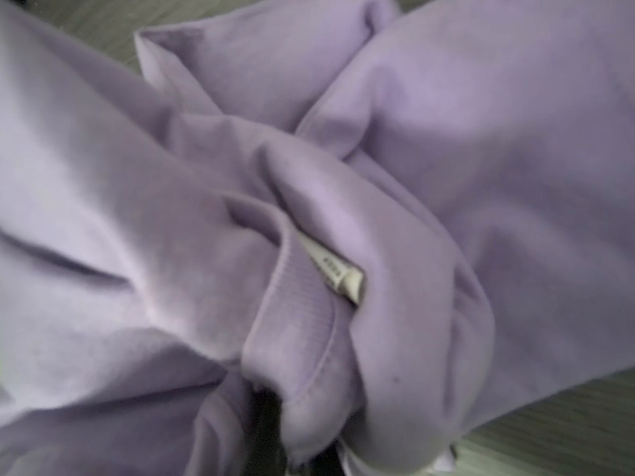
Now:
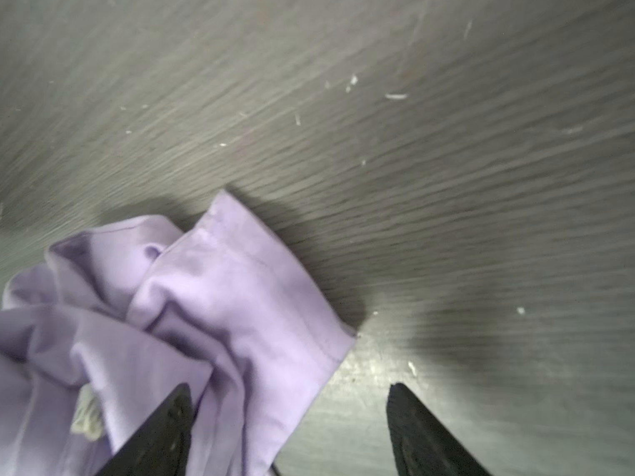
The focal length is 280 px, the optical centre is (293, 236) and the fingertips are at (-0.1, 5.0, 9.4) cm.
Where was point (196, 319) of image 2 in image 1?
[413, 170]
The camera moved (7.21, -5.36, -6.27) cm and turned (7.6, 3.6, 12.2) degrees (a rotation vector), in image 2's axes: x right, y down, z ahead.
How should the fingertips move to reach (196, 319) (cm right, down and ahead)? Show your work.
Same point in image 1: (413, 170)
Lens distortion: small
With the camera's turn undone = (413, 170) rotated by (-7.6, -3.6, -12.2) degrees = (378, 188)
Parallax in x = 378 - 196 = 182 px
Pixels from centre = 378 - 293 = 85 px
Depth = (focal length * move right - pixels from centre * move ahead) / parallax = (280 * 7.21 - 85 * (-6.27)) / 182 = (2018.8 - (-532.95)) / 182 = 2551.75 / 182 = 14.0 cm
Right of the camera ≈ -4.9 cm
Down from the camera ≈ 3.8 cm
Offset = (right, down, depth) - fingertips = (-4.9, 3.8, 14.0) - (-0.1, 5.0, 9.4) = (-4.8, -1.2, 4.6) cm
Between the fingers? no
